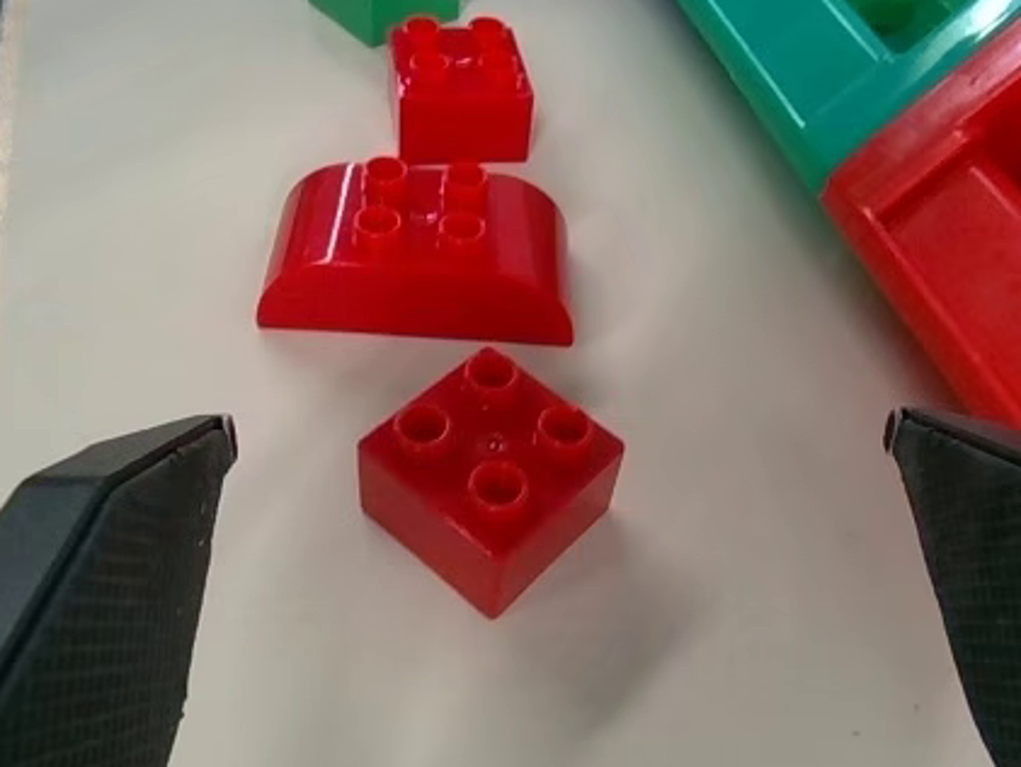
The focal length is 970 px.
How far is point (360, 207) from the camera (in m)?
0.195
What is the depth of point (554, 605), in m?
0.158
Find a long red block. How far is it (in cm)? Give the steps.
Pixel: (491, 474)
Opposite edges: (415, 555), (554, 393)
Span in the image = √((554 - 415)² + (555 - 393)²) = 213 px
Actual span ≈ 3.5 cm
Depth = focal length × actual span / span in the image = 970 × 3.5 / 213 = 15.9 cm
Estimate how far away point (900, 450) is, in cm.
10.3
